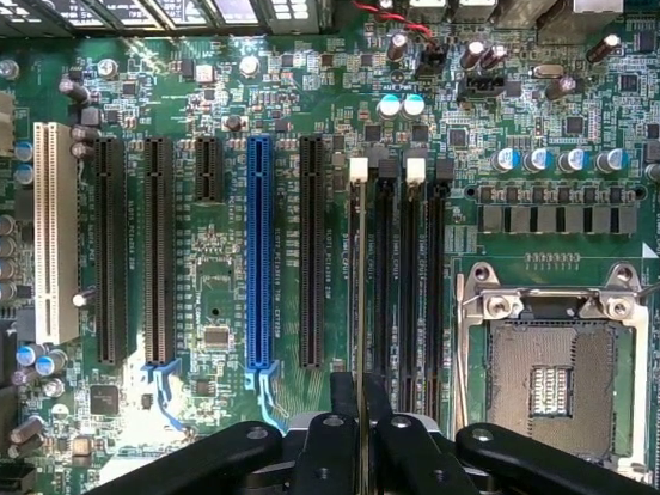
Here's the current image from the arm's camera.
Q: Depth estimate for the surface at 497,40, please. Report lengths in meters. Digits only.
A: 0.186
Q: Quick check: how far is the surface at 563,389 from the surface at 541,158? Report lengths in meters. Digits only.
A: 0.092
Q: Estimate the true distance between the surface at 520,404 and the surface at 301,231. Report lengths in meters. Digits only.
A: 0.111
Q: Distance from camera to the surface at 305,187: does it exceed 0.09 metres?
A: yes
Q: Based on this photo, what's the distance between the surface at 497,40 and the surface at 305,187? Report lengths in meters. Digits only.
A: 0.096
